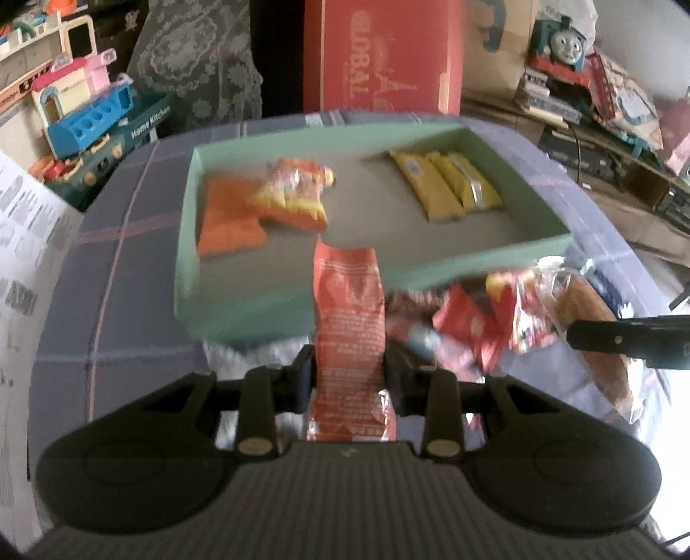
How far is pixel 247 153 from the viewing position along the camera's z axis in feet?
1.183

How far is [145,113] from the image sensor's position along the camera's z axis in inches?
26.27

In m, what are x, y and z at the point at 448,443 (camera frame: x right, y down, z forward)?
(0.022, 0.037, 0.061)

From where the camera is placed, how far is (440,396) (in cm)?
8.2

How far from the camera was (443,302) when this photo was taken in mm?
254

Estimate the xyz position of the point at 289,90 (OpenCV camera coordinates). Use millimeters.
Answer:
(-165, -524, 781)

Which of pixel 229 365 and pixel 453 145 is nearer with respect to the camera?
pixel 229 365

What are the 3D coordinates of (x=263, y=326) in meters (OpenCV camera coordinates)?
(-0.063, 0.037, 0.233)

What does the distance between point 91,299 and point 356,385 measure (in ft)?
0.986

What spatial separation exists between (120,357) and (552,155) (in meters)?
1.158

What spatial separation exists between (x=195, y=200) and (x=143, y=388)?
0.203 m

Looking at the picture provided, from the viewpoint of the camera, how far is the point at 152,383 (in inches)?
8.48

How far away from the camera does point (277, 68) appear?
73.5 cm

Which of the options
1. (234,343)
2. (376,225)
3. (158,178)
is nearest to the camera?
(234,343)

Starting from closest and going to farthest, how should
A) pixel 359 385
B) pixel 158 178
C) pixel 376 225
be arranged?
1. pixel 359 385
2. pixel 376 225
3. pixel 158 178

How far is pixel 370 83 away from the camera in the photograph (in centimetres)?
57.6

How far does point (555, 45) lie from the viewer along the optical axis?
518mm

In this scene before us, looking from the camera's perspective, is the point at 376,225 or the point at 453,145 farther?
the point at 453,145

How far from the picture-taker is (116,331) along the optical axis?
0.782ft

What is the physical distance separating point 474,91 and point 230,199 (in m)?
0.701

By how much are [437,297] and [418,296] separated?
1.7 centimetres

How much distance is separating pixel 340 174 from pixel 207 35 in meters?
0.797

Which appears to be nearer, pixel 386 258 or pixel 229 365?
pixel 229 365
